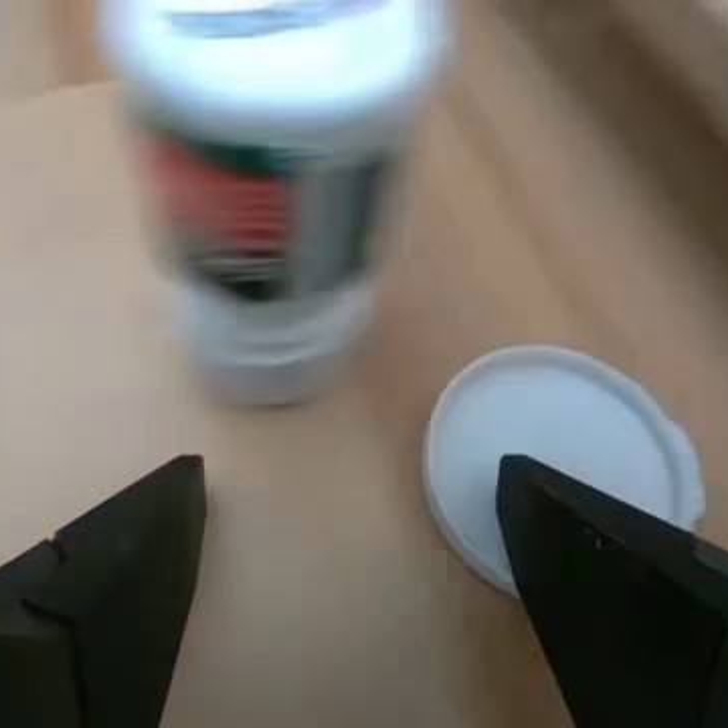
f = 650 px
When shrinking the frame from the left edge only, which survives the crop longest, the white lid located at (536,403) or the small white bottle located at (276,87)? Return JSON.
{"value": "the white lid"}
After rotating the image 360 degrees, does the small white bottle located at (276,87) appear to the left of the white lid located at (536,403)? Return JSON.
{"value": "yes"}
